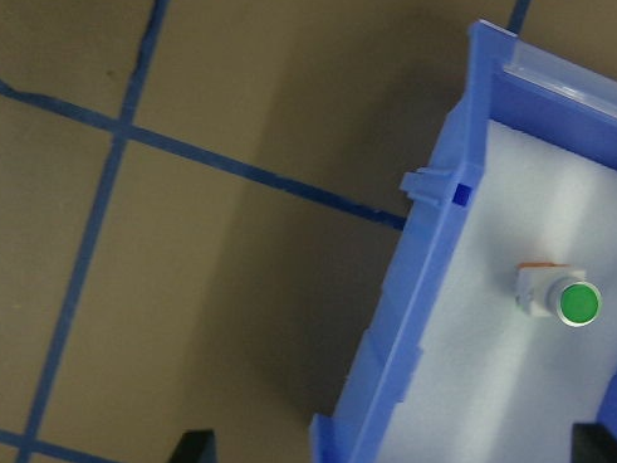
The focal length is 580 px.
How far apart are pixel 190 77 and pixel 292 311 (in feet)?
0.589

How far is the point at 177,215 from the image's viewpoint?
16.42 inches

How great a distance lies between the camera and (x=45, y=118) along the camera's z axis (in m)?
0.407

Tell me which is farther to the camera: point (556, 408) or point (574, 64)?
point (556, 408)

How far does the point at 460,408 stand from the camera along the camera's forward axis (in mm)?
430

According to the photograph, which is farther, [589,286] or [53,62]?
[53,62]

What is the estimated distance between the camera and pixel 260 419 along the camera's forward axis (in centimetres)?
43.8

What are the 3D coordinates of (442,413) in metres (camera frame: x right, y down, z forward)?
(0.100, 0.136, 0.430)

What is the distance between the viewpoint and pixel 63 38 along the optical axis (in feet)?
1.312

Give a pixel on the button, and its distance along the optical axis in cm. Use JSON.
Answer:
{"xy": [564, 302], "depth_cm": 35.0}

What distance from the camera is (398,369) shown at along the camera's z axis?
0.301 m

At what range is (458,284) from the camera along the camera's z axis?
16.48 inches

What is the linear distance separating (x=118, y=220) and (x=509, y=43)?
28.6cm

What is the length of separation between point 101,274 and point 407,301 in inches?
9.07

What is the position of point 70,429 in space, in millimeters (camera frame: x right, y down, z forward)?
(-173, 144, 438)

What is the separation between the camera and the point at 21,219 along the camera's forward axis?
41.6cm

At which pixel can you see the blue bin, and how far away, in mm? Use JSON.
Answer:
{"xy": [393, 349], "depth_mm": 299}

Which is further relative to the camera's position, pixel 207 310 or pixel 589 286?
pixel 207 310

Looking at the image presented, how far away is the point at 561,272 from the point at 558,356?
0.075 metres
